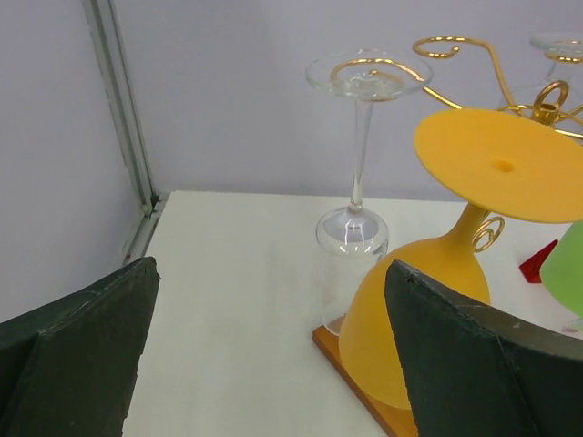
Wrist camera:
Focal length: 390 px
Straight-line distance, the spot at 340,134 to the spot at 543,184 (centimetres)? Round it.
51 centimetres
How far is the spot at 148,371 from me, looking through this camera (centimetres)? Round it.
44 centimetres
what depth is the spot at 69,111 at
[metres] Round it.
0.47 metres
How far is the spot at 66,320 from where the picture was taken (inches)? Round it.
3 inches
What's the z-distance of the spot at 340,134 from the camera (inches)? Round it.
26 inches
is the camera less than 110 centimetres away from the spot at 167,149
yep
